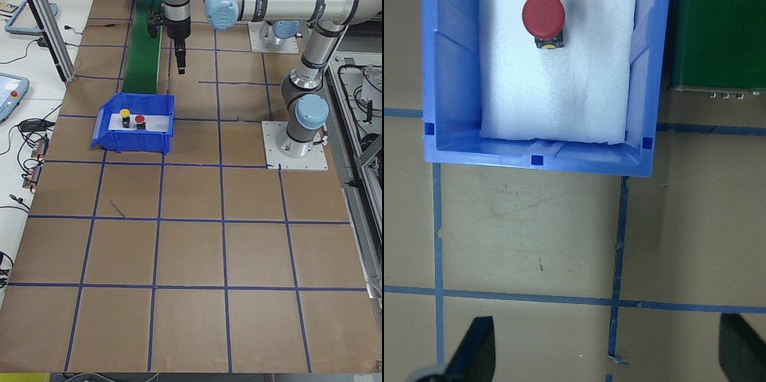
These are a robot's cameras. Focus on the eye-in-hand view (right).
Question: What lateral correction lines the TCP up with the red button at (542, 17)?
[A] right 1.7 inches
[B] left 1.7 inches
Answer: B

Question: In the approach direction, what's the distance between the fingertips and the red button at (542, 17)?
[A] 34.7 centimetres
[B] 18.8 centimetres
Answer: B

